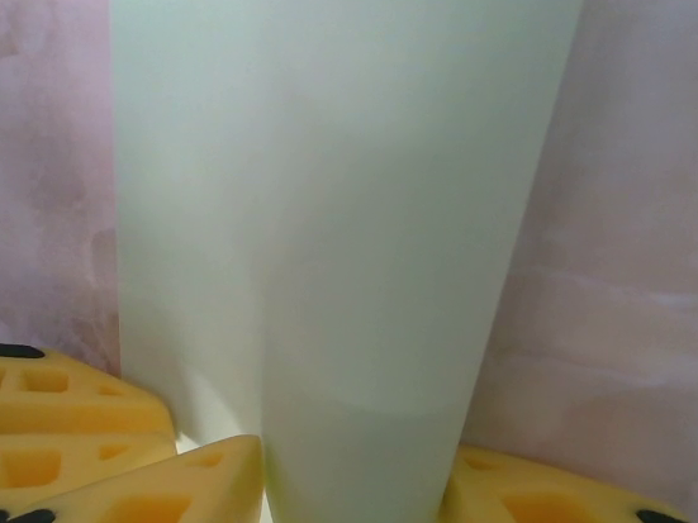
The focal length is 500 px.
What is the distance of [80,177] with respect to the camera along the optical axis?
0.360ft

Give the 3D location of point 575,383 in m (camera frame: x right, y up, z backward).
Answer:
(0.033, -0.018, -0.072)

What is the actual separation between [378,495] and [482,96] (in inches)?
2.39

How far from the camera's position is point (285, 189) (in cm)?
8.2

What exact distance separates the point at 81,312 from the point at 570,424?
113 millimetres

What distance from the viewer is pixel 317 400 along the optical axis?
8.0cm

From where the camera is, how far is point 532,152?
2.52 inches

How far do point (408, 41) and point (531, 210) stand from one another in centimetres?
2.8

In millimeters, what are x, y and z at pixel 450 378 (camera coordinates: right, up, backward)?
(15, -17, -74)

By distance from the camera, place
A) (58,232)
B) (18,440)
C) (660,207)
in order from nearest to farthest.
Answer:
(660,207), (18,440), (58,232)

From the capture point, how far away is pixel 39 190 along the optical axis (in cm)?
11.8

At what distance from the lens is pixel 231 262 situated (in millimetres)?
94

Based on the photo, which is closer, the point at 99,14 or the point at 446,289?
the point at 446,289

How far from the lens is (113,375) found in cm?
12.5

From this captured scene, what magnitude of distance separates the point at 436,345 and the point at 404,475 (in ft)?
0.07

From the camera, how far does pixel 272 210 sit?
0.09 meters

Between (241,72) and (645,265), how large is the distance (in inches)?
2.61

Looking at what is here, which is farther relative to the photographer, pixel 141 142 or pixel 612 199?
pixel 141 142

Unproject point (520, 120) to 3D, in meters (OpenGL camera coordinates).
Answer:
(0.022, 0.018, -0.063)

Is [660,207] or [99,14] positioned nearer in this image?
[660,207]

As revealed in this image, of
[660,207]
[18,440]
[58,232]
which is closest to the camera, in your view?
[660,207]

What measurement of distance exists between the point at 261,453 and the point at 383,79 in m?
0.07

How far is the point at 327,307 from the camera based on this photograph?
3.13 inches
